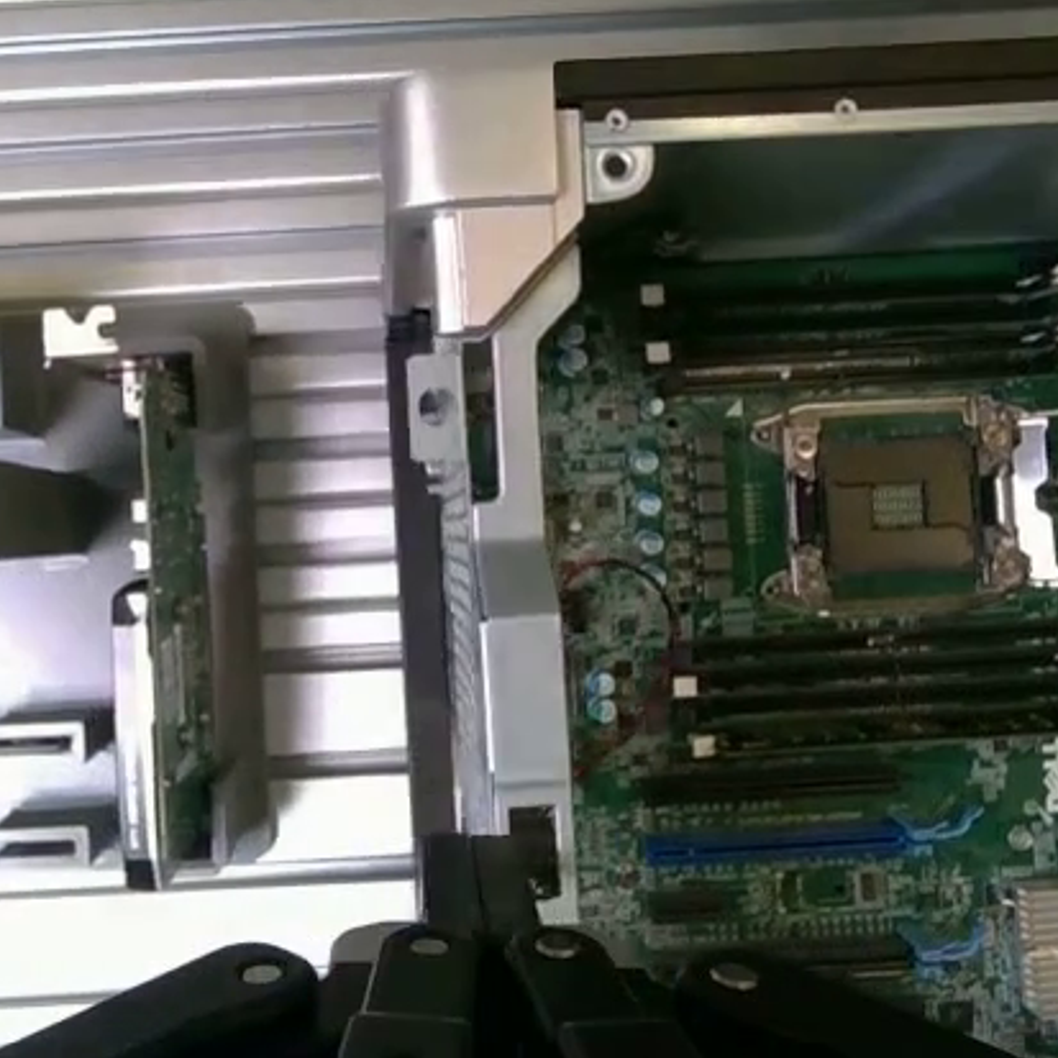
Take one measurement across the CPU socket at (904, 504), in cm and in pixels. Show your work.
Real size ≈ 7.9 cm
Edges: (786, 515), (1008, 496)
Size in pixels = √((1008 − 786)² + (515 − 496)²) = 223 px
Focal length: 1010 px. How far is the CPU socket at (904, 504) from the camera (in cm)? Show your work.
Distance = focal length × real size / size in pixels = 1010 × 7.9 / 223 = 35.8 cm
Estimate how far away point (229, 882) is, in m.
0.373
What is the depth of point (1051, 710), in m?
0.349
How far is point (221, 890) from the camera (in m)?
0.373
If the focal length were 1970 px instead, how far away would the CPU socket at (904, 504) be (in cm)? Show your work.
Distance = focal length × real size / size in pixels = 1970 × 7.9 / 223 = 69.8 cm
